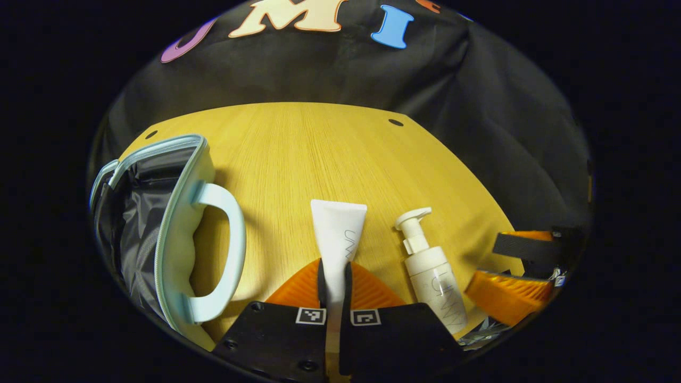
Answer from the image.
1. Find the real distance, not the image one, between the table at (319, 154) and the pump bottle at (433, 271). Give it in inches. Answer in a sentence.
The direct distance between the table at (319, 154) and the pump bottle at (433, 271) works out to 10.0 in.
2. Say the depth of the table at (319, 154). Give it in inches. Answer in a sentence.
In camera coordinates, the table at (319, 154) has a depth of 11.0 in.
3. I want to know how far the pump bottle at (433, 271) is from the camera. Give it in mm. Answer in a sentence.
The distance from the camera to the pump bottle at (433, 271) is 133 mm.
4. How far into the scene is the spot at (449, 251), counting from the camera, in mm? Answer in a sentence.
The z-distance from the camera to the spot at (449, 251) is 189 mm.
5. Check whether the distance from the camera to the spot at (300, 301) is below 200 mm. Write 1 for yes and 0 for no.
1
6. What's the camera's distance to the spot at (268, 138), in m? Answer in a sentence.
The spot at (268, 138) is at a depth of 0.294 m.
